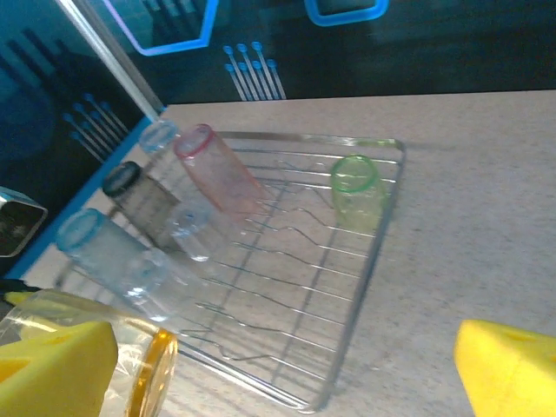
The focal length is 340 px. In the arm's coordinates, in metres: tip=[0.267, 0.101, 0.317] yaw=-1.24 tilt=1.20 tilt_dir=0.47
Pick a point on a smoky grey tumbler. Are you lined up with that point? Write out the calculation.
Smoky grey tumbler: pixel (139, 192)
Where the gripper would land if it went straight down: below the image
Offset right in the image: about -0.264 m
Offset up in the image: about 0.288 m
Image right, in the arm's axes = (cos(yaw), sin(yaw)) = (cos(-1.24), sin(-1.24)) = (0.325, -0.946)
Image up, in the arm's axes = (-sin(yaw), cos(yaw)) = (0.946, 0.325)
Move = offset right * image right + offset up * image up = -0.264 * (0.325, -0.946) + 0.288 * (0.946, 0.325) = (0.187, 0.343) m
Goal = tip + move = (0.267, 0.101) + (0.187, 0.343) = (0.454, 0.444) m
Length of the move = sqrt(0.187^2 + 0.343^2) = 0.391 m
Lined up (within 0.02 m)? 0.391 >= 0.02, so no
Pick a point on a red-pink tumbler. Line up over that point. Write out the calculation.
Red-pink tumbler: pixel (216, 170)
Where the gripper would land if it went straight down: below the image
Offset right in the image: about -0.157 m
Offset up in the image: about 0.309 m
Image right, in the arm's axes = (cos(yaw), sin(yaw)) = (cos(-1.24), sin(-1.24)) = (0.325, -0.946)
Image up, in the arm's axes = (-sin(yaw), cos(yaw)) = (0.946, 0.325)
Move = offset right * image right + offset up * image up = -0.157 * (0.325, -0.946) + 0.309 * (0.946, 0.325) = (0.241, 0.249) m
Goal = tip + move = (0.267, 0.101) + (0.241, 0.249) = (0.508, 0.350) m
Length of the move = sqrt(0.241^2 + 0.249^2) = 0.347 m
Already lined up (within 0.02 m)? 0.347 >= 0.02, so no
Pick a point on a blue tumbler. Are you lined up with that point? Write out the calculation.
Blue tumbler: pixel (100, 248)
Where the gripper would land if it went straight down: below the image
Offset right in the image: about -0.296 m
Offset up in the image: about 0.205 m
Image right, in the arm's axes = (cos(yaw), sin(yaw)) = (cos(-1.24), sin(-1.24)) = (0.325, -0.946)
Image up, in the arm's axes = (-sin(yaw), cos(yaw)) = (0.946, 0.325)
Move = offset right * image right + offset up * image up = -0.296 * (0.325, -0.946) + 0.205 * (0.946, 0.325) = (0.098, 0.347) m
Goal = tip + move = (0.267, 0.101) + (0.098, 0.347) = (0.365, 0.448) m
Length of the move = sqrt(0.098^2 + 0.347^2) = 0.361 m
Lined up (within 0.02 m)? 0.361 >= 0.02, so no
